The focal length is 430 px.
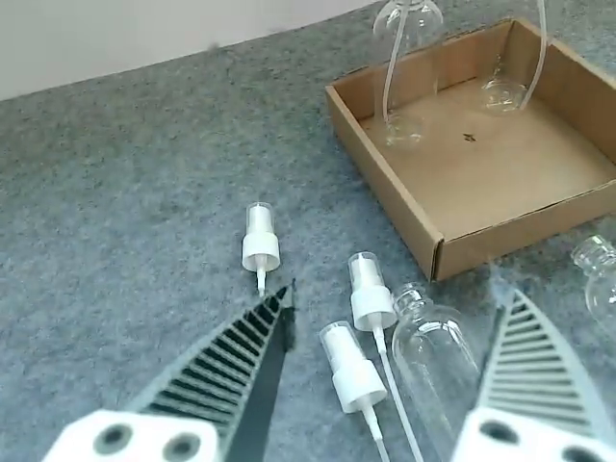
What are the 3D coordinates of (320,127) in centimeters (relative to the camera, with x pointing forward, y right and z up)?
(34.2, 1.0, 8.1)

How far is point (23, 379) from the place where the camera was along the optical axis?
0.256 metres

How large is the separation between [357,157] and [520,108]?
0.427 ft

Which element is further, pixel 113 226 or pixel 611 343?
pixel 113 226

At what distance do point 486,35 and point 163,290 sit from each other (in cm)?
29.0

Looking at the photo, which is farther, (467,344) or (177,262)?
(177,262)

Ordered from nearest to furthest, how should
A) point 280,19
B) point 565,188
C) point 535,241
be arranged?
point 535,241 → point 565,188 → point 280,19

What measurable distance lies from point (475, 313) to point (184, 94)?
0.309 meters

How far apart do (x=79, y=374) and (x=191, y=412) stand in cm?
20.3

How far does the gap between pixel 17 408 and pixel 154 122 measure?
0.780ft

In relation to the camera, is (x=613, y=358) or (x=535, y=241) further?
(x=535, y=241)

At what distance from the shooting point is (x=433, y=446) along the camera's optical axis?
0.668 feet

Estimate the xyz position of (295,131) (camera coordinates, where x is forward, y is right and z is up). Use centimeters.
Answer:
(34.5, -1.0, 7.8)

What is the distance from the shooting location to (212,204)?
31.3 cm

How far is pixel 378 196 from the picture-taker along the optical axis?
0.281 meters

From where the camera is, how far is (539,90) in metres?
0.316

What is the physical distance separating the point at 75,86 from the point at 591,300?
468 mm

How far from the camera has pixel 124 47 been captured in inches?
16.67

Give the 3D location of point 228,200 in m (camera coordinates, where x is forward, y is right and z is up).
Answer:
(0.313, -0.057, 0.021)

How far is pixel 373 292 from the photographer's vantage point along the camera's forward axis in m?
0.233

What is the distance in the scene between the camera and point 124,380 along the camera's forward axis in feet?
0.806

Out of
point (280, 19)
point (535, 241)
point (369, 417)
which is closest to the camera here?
point (369, 417)

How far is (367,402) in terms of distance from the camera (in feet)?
0.681
